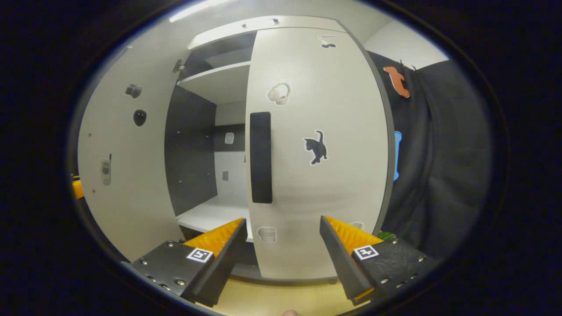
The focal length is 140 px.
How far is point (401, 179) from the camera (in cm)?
54.5
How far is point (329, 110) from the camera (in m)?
0.204
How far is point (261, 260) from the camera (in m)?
0.243
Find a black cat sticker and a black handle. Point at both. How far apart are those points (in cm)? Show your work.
Black cat sticker: at (316, 147), depth ~ 21.1 cm
Black handle: at (261, 157), depth ~ 18.7 cm
Gap in the image plane ~ 8.4 cm
Depth gap = 21.1 - 18.7 = 2.4 cm
Total distance = sqrt(gap in the image plane**2 + depth gap**2) = sqrt(8.4**2 + 2.4**2) = 8.7 cm
